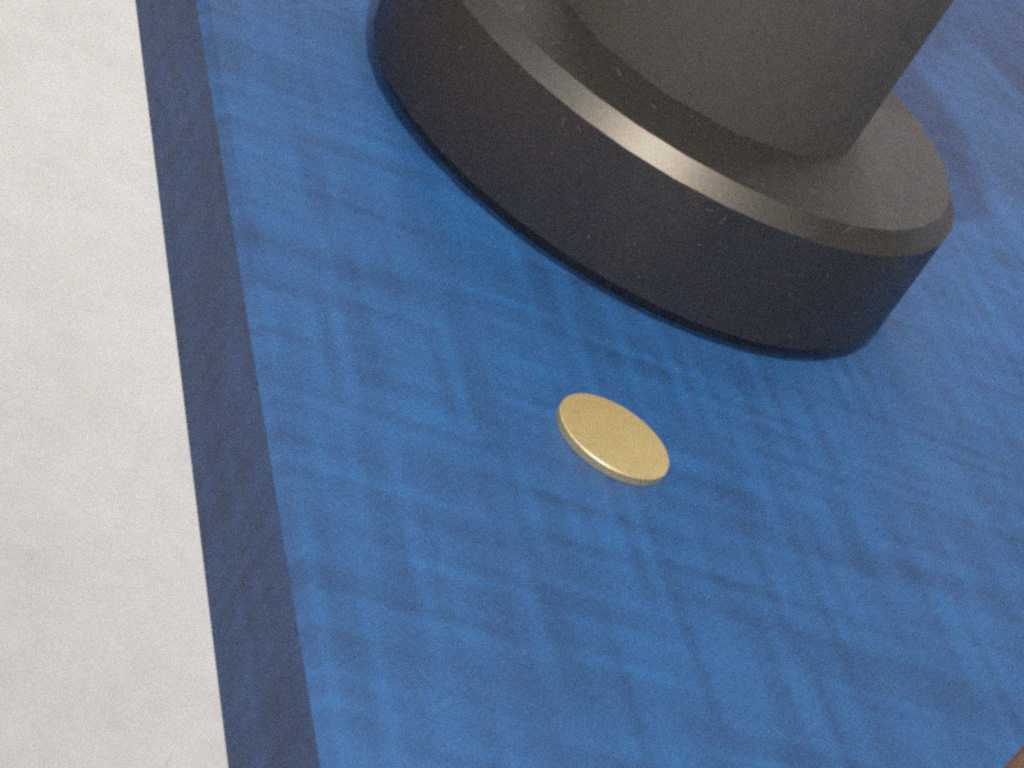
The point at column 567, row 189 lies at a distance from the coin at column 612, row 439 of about 7 cm.
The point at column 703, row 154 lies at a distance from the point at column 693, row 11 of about 3 cm.
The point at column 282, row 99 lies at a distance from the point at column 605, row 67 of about 7 cm.
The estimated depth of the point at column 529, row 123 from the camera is 50 cm.
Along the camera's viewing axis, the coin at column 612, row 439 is 45 cm out.
